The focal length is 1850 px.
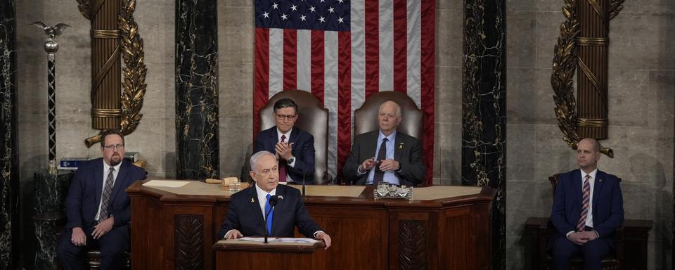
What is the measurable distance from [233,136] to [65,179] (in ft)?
9.04

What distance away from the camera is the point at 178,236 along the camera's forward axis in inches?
585

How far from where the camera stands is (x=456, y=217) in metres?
14.5

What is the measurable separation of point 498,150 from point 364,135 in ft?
4.48

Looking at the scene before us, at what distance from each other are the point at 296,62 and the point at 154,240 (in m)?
5.30

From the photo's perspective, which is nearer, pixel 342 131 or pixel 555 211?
pixel 555 211

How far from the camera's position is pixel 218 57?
19.8m

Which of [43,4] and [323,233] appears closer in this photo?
[323,233]

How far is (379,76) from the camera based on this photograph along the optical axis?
66.3 ft

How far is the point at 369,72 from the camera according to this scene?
20234 millimetres

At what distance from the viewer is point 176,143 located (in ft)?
64.2

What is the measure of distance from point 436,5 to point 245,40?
2.16 metres

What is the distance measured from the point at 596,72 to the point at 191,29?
166 inches

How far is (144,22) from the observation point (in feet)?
66.3

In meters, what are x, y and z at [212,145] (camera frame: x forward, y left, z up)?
(19.48, 1.32, -0.11)

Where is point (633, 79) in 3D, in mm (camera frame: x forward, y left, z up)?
(18984, -3047, 575)

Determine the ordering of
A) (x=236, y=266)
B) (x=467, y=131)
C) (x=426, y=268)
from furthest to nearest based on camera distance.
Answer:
(x=467, y=131) → (x=426, y=268) → (x=236, y=266)

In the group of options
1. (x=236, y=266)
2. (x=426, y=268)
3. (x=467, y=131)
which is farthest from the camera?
(x=467, y=131)

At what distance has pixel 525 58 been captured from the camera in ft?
63.8

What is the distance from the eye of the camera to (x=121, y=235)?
54.0ft

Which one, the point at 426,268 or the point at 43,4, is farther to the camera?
the point at 43,4

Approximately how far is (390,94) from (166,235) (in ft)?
16.9

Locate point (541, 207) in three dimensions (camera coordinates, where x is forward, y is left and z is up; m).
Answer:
(19.72, -2.18, -0.78)
